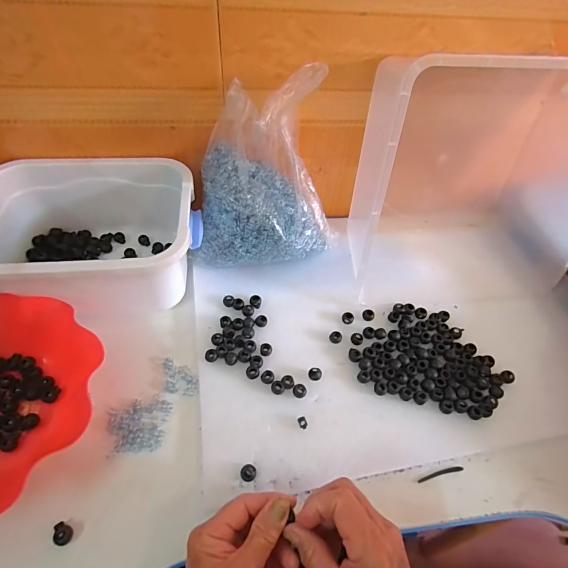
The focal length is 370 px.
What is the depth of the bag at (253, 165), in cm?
47.0
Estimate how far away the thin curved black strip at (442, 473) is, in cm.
38.8
